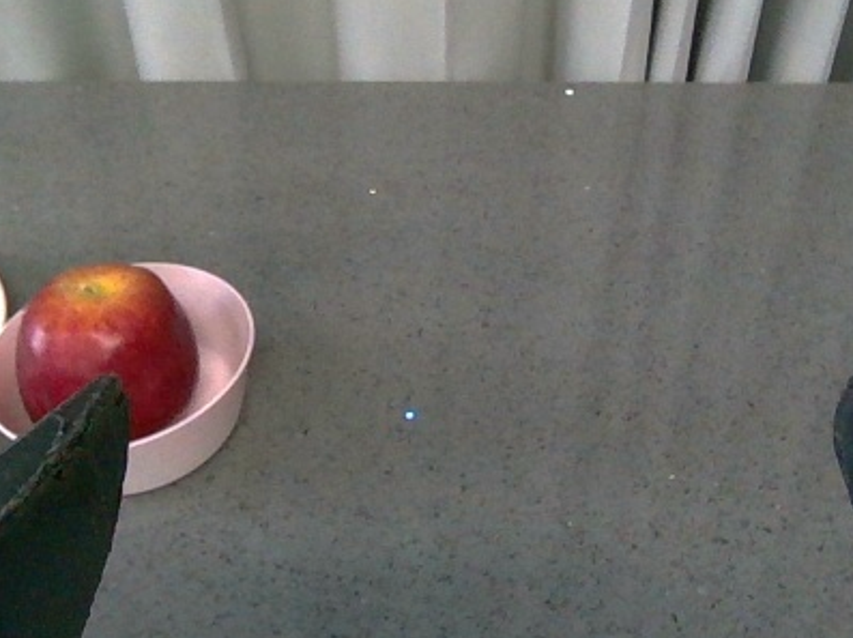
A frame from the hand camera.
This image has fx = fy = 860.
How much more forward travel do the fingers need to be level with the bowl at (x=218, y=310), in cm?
Along the tool axis, the bowl at (x=218, y=310) sits beyond the tool tip by 26.2 cm.

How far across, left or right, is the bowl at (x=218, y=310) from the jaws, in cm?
The off-center distance of the bowl at (x=218, y=310) from the gripper centerline is 10.3 cm left.

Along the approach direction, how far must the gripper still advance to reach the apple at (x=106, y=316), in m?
The approach depth from the fingertips to the apple at (x=106, y=316) is about 0.207 m.

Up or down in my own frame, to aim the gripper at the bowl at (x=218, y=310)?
For pointing at the bowl at (x=218, y=310), the required vertical shift in the end effector's frame is down.

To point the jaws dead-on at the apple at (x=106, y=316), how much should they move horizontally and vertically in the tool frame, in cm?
Aligning the claw with the apple at (x=106, y=316) in the gripper frame takes 13.5 cm left and 14.6 cm down.

